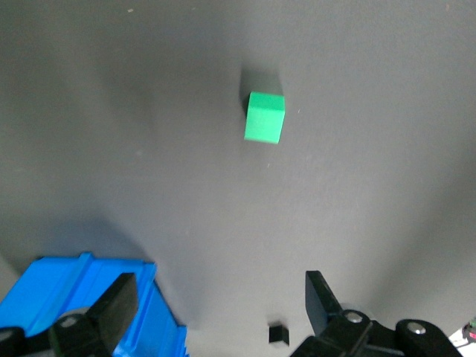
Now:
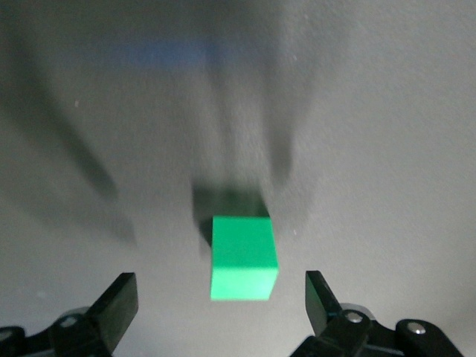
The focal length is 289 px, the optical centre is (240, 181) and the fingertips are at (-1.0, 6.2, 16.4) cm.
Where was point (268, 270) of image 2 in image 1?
[278, 111]
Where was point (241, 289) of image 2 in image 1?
[262, 131]
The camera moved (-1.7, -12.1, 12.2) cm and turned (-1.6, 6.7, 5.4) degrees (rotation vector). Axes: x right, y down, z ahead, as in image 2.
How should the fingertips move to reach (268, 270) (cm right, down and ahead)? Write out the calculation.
Same point in image 1: (278, 111)
Lens distortion: small
With the camera's turn undone = (278, 111) rotated by (1.6, -6.7, -5.4) degrees = (237, 101)
Parallax in y = 101 - 270 = -169 px
Pixels from centre = 101 - 181 = -80 px
Depth = (focal length · move down - pixels from centre · move ahead) / parallax = (289 · (-12.1) - (-80) · 12.2) / (-169) = (-3496.9 - (-976)) / (-169) = -2520.9 / (-169) = 14.9 cm
Right of the camera = (x - centre x) · depth / focal length = (268 - 240) · 14.9 / 289 = 1.4 cm
Down from the camera = (y - centre y) · depth / focal length = (270 - 181) · 14.9 / 289 = 4.6 cm
From the fingertips = (right, down, depth) - fingertips = (1.4, 4.6, 14.9) - (-1.0, 6.2, 16.4) = (2.4, -1.6, -1.5) cm
Between the fingers? maybe
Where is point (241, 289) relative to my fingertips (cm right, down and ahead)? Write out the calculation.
Same point in image 1: (262, 131)
Lens distortion: small
With the camera's turn undone = (262, 131) rotated by (1.6, -6.7, -5.4) degrees = (223, 122)
Parallax in y = 122 - 289 = -167 px
Pixels from centre = 122 - 181 = -59 px
Depth = (focal length · move down - pixels from centre · move ahead) / parallax = (289 · (-12.1) - (-59) · 12.2) / (-167) = (-3496.9 - (-719.8)) / (-167) = -2777.1 / (-167) = 16.6 cm
Right of the camera = (x - centre x) · depth / focal length = (241 - 240) · 16.6 / 289 = 0.1 cm
Down from the camera = (y - centre y) · depth / focal length = (289 - 181) · 16.6 / 289 = 6.2 cm
From the fingertips = (right, down, depth) - fingertips = (0.1, 6.2, 16.6) - (-1.0, 6.2, 16.4) = (1.1, 0.0, 0.2) cm
Between the fingers? yes
